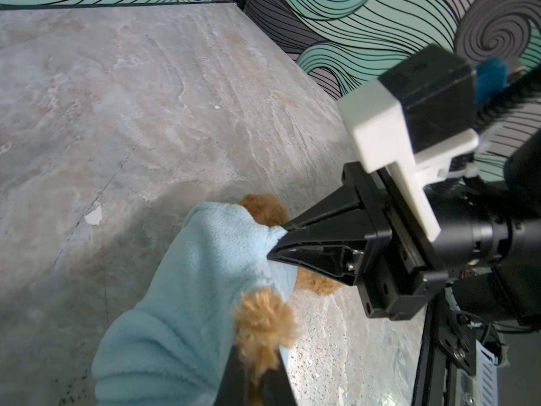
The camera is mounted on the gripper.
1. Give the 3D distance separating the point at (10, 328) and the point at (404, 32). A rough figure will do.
Estimated: 0.75 metres.
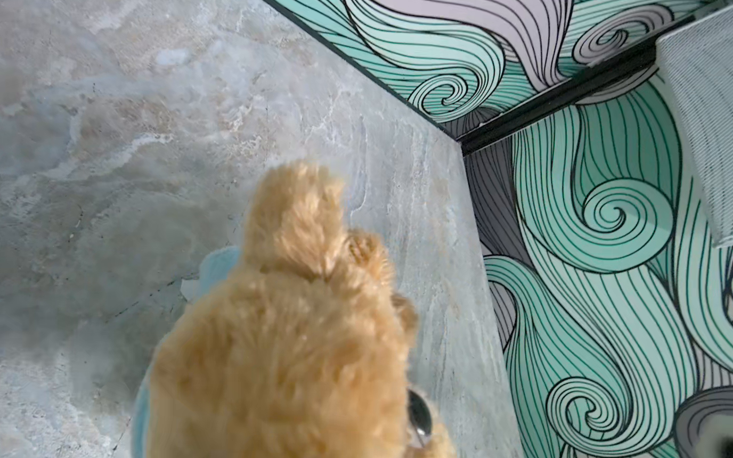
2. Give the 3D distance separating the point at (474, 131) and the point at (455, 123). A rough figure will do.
Estimated: 0.06 metres.
